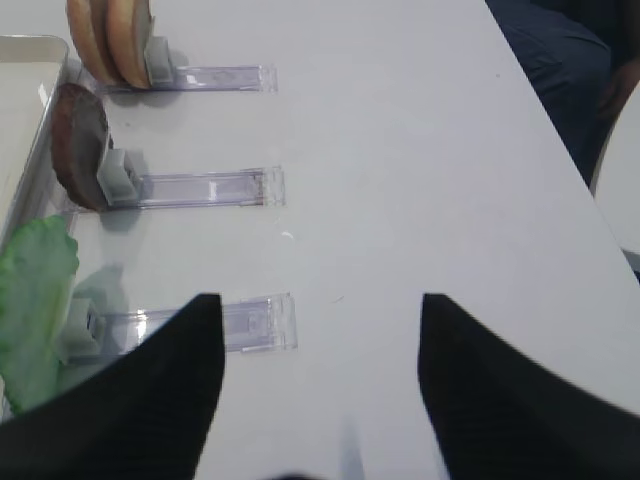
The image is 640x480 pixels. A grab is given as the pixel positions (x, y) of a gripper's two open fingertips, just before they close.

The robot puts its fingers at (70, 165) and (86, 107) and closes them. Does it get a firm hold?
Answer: No

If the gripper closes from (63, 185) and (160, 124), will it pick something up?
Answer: No

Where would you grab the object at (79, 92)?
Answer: [[34, 138], [123, 131]]

